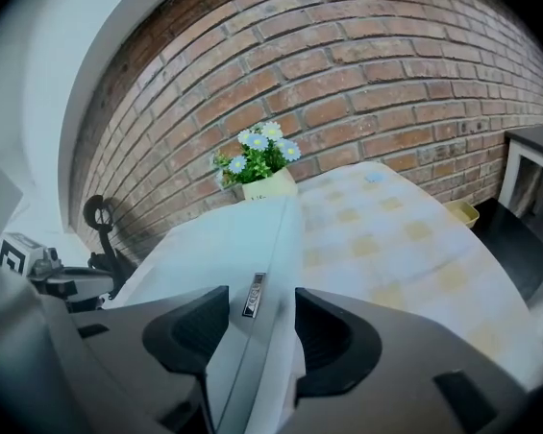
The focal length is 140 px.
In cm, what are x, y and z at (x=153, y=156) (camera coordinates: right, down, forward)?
(-39.7, -20.8, 38.7)

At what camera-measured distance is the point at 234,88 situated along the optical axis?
0.274m

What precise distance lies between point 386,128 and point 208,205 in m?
0.572

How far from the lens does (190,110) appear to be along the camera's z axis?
30.7cm

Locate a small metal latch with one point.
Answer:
(253, 296)

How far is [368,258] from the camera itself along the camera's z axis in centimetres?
14.7

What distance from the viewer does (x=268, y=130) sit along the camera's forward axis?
0.224 m

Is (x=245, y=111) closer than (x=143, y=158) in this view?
Yes

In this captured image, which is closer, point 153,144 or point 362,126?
point 362,126

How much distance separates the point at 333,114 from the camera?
0.938 feet

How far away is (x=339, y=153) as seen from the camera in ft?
1.094

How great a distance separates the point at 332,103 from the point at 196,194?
0.469 metres

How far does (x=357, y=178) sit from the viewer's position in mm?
290

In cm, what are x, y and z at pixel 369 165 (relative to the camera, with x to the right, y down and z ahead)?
(23.6, -12.3, 30.5)

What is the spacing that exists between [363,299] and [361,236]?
84 mm

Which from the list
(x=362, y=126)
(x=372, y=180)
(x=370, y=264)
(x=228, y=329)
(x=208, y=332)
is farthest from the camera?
(x=362, y=126)

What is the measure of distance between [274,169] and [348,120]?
21.8cm

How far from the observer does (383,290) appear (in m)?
0.113
